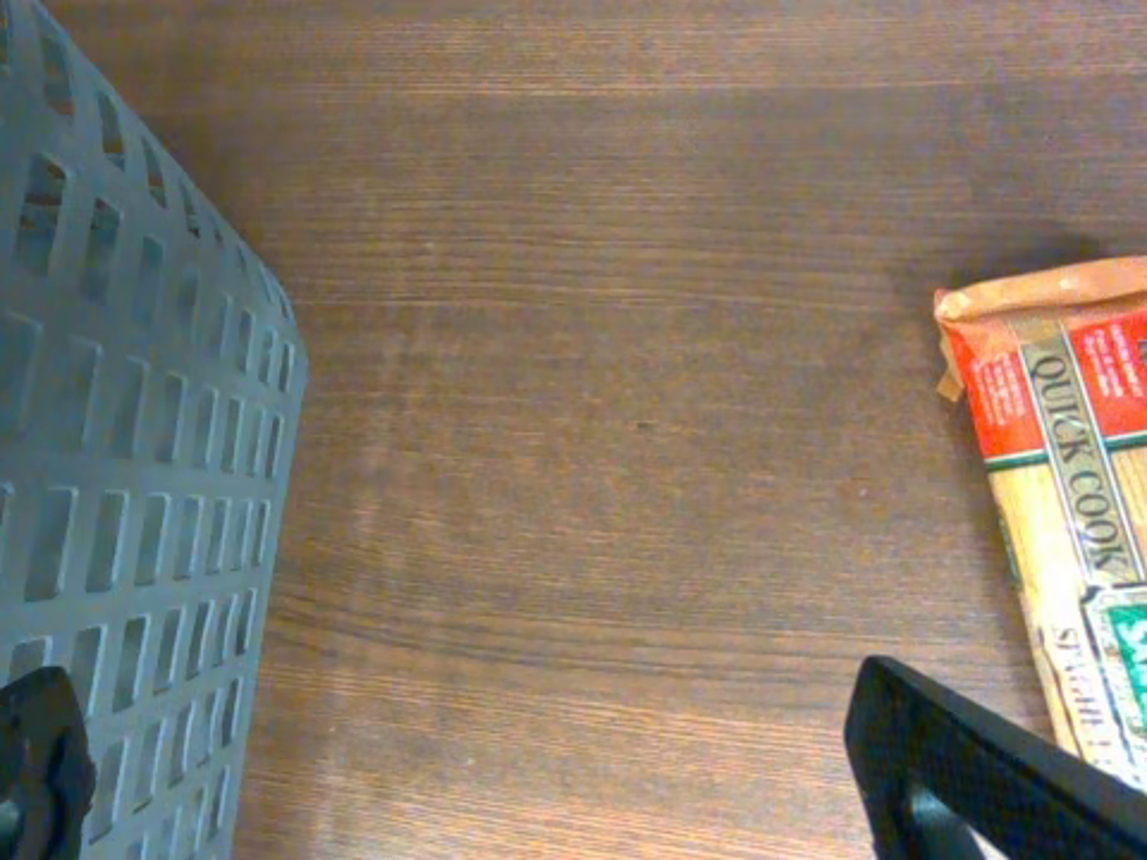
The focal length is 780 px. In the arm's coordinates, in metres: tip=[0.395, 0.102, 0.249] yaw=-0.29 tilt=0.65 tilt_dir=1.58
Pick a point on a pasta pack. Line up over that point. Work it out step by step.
Pasta pack: pixel (1081, 345)
Going straight down, the gripper lands at: (592, 599)
Error right in the picture ≈ 0.187 m
Error up in the picture ≈ 0.101 m
Picture right, in the arm's axes = (cos(yaw), sin(yaw)) = (cos(-0.29), sin(-0.29)) = (0.958, -0.286)
Picture up, in the arm's axes = (-sin(yaw), cos(yaw)) = (0.286, 0.958)
Move = error right × picture right + error up × picture up = 0.187 × (0.958, -0.286) + 0.101 × (0.286, 0.958) = (0.208, 0.043) m
Target = tip + move = (0.395, 0.102) + (0.208, 0.043) = (0.603, 0.145) m
Length of the move = √(0.208² + 0.043²) = 0.212 m
Lined up already (within 0.02 m)? 0.212 ≥ 0.02, so no
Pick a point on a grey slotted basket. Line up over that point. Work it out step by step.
Grey slotted basket: pixel (20, 498)
Going straight down, the gripper lands at: (592, 599)
Error right in the picture ≈ -0.115 m
Error up in the picture ≈ 0.031 m
Picture right, in the arm's axes = (cos(yaw), sin(yaw)) = (cos(-0.29), sin(-0.29)) = (0.958, -0.286)
Picture up, in the arm's axes = (-sin(yaw), cos(yaw)) = (0.286, 0.958)
Move = error right × picture right + error up × picture up = -0.115 × (0.958, -0.286) + 0.031 × (0.286, 0.958) = (-0.101, 0.063) m
Target = tip + move = (0.395, 0.102) + (-0.101, 0.063) = (0.294, 0.165) m
Length of the move = √((-0.101)² + 0.063²) = 0.119 m
Lined up already (within 0.02 m)? 0.119 ≥ 0.02, so no
